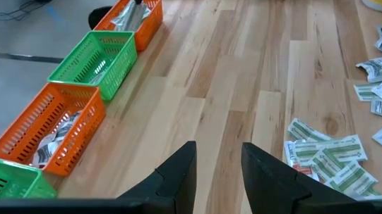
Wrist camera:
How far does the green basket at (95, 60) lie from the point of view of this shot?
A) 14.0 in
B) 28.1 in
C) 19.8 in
C) 19.8 in
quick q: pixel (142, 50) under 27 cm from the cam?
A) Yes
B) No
B) No
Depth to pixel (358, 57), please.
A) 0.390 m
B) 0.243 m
A) 0.390 m
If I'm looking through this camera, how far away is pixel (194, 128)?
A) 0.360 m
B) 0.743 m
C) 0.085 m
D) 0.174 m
A) 0.360 m
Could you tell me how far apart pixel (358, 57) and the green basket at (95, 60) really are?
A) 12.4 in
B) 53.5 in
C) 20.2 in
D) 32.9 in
C) 20.2 in
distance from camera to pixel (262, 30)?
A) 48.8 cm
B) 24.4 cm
A) 48.8 cm
